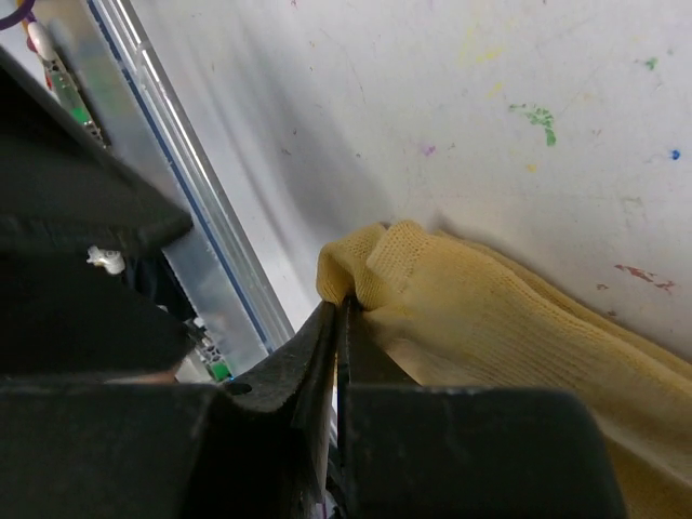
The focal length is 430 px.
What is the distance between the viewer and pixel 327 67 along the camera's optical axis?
0.380 feet

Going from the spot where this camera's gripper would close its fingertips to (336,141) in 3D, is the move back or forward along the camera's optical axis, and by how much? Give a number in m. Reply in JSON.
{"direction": "back", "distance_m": 0.020}

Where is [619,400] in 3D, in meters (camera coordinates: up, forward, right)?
(-0.026, 0.075, 0.047)

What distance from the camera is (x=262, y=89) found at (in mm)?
154

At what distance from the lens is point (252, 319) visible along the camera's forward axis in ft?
1.115

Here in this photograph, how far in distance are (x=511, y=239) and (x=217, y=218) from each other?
242mm

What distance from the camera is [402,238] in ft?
0.353

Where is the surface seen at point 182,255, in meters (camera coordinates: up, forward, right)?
(0.002, 0.547, -0.222)

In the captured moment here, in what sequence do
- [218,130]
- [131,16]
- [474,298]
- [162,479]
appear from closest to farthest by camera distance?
[162,479] → [474,298] → [218,130] → [131,16]

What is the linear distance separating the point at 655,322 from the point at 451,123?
5.3 centimetres

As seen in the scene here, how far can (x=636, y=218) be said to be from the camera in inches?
2.65

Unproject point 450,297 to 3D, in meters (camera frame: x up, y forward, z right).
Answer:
(-0.009, 0.099, 0.022)

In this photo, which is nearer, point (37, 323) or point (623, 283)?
point (623, 283)

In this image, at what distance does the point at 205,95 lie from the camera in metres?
0.206

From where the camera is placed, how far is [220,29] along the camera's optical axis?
0.160 meters

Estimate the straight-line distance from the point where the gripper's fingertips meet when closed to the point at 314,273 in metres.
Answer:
0.052

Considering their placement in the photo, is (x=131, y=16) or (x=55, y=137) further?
(x=131, y=16)

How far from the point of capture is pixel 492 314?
0.092 m

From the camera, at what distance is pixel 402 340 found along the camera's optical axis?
0.121 meters

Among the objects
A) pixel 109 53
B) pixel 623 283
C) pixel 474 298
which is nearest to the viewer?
pixel 623 283

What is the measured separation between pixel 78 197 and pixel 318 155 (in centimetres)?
7.6

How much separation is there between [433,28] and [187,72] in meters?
0.171

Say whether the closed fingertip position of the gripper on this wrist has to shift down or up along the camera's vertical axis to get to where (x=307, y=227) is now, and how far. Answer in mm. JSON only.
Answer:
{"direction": "up", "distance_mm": 31}

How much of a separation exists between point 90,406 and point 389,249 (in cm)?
8.4

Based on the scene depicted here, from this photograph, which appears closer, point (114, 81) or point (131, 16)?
point (131, 16)

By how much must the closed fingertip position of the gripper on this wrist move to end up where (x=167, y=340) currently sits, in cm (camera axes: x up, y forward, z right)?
(-0.5, -2.9, -4.8)

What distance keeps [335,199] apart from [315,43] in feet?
0.163
